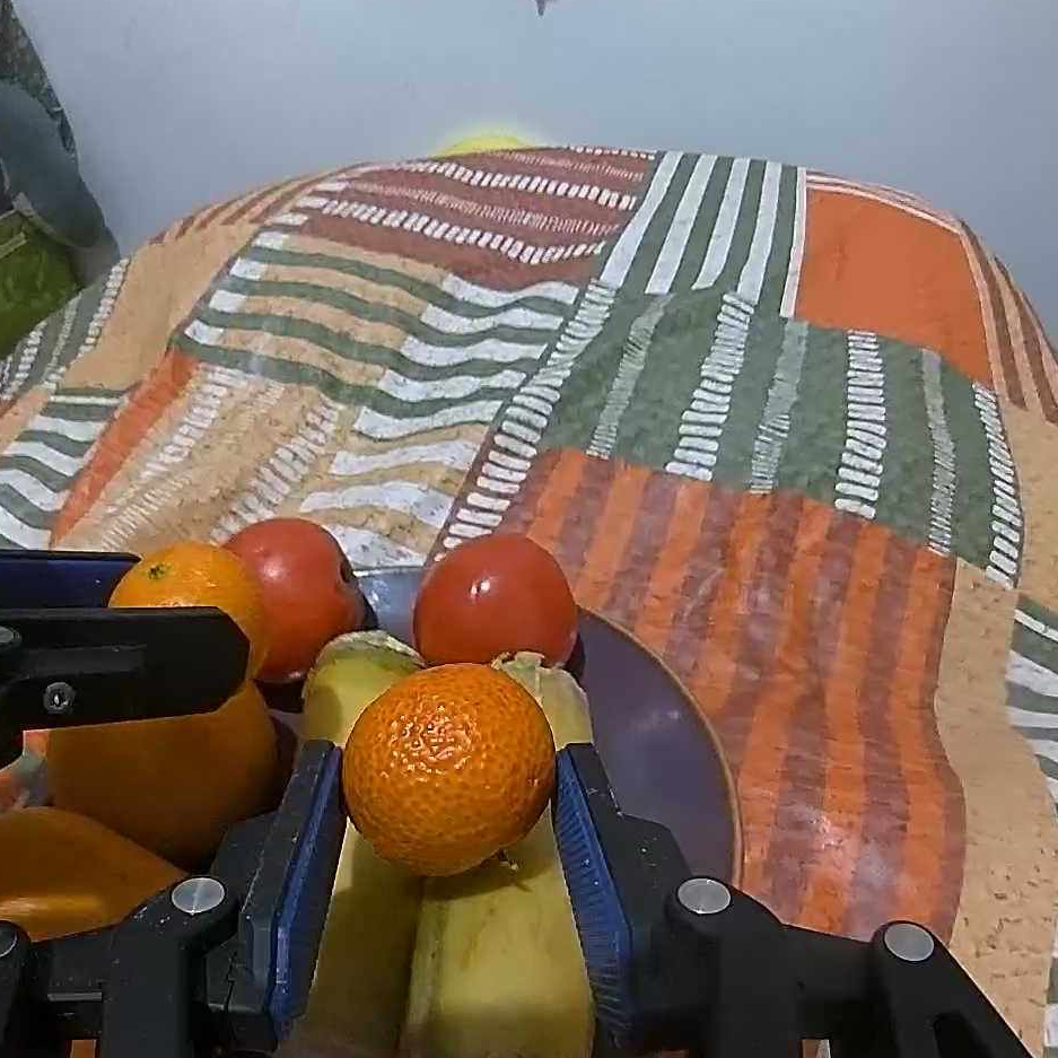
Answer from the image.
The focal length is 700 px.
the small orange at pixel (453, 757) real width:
3.5 centimetres
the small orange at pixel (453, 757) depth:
10.4 centimetres
